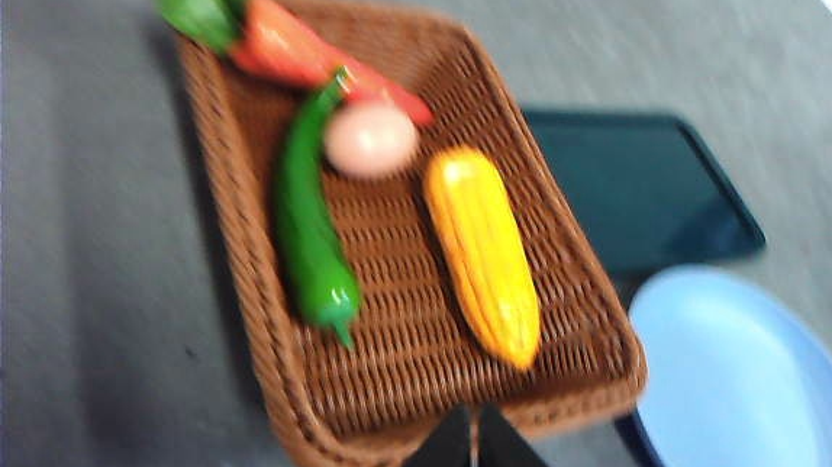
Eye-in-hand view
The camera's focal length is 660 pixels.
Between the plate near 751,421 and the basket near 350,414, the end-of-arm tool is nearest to the basket.
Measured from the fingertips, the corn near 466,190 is 26.2 cm away.
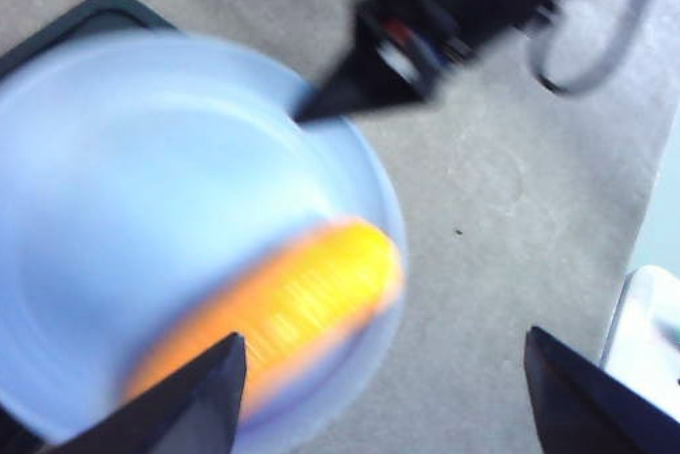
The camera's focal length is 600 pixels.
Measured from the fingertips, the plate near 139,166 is 22.7 cm away.
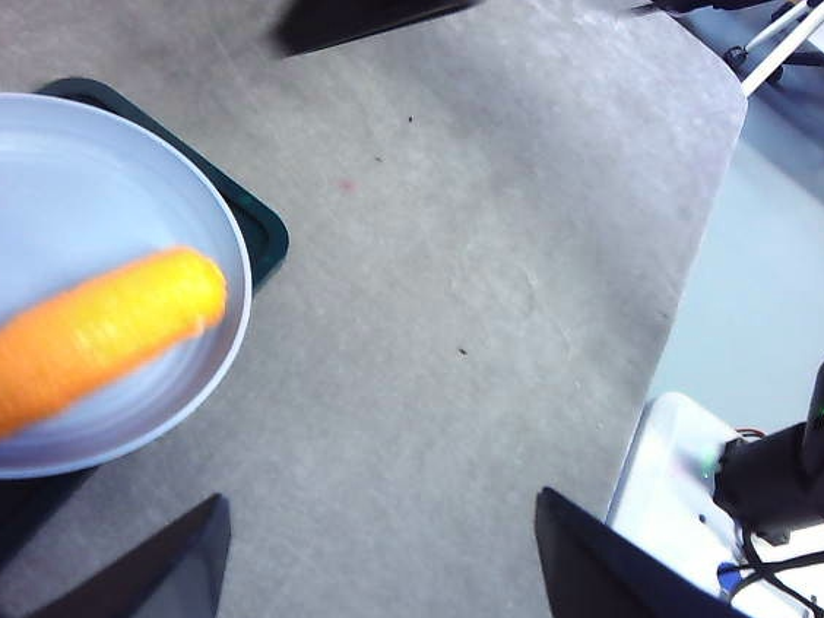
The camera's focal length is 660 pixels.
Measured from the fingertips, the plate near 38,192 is 31.0 cm away.
